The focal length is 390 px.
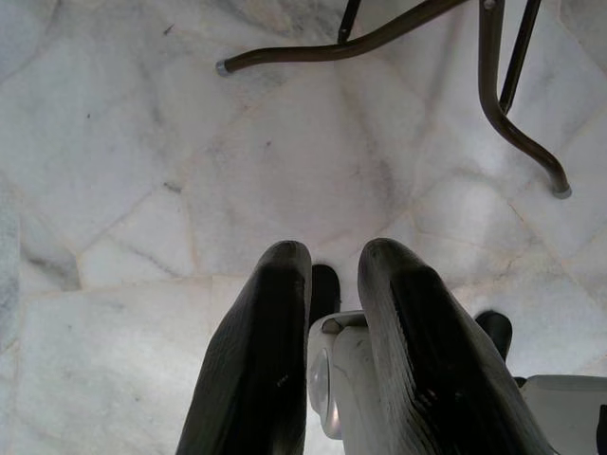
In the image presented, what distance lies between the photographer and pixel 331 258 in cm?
66.8

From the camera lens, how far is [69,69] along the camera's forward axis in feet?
2.235

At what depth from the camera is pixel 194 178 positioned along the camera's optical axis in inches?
26.32

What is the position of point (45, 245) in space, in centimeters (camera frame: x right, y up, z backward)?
(-45.2, -3.1, -66.2)

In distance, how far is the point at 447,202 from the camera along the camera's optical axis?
67.8cm

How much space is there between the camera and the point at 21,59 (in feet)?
2.238

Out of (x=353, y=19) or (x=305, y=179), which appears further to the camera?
(x=305, y=179)

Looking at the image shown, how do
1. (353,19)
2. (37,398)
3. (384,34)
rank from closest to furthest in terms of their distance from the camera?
(384,34) → (353,19) → (37,398)

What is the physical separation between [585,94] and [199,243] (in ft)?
2.455

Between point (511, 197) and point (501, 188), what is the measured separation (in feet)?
0.083

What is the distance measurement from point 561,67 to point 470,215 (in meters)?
0.325

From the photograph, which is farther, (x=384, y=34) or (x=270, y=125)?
(x=270, y=125)

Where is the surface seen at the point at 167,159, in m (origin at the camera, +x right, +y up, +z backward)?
(-0.242, 0.118, -0.670)

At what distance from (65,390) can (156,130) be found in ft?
1.545

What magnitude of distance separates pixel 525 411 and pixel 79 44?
845 millimetres

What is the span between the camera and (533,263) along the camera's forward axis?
0.678 meters

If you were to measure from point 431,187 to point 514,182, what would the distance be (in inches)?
6.04

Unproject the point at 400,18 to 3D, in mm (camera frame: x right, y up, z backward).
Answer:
(107, 239, -437)

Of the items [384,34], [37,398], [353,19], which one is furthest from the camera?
[37,398]

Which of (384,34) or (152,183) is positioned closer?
(384,34)

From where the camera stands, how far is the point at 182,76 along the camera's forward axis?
2.228 feet

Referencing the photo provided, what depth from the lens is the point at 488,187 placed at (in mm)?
683

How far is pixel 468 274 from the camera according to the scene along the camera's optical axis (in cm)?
67.3
